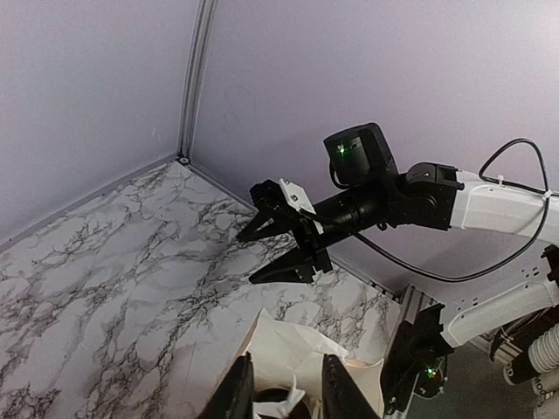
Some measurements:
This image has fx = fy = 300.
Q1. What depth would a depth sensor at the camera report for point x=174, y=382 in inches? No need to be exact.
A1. 15 in

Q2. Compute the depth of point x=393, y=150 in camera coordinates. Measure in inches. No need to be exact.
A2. 22 in

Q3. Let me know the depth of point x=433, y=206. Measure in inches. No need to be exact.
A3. 12 in

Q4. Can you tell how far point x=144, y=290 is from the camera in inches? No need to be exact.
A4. 19 in

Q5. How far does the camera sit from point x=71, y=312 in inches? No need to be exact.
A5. 15 in

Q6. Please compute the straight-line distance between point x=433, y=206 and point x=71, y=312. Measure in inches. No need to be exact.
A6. 22 in

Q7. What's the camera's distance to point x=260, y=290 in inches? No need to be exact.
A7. 22 in

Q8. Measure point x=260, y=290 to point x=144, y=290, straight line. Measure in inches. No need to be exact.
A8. 9 in

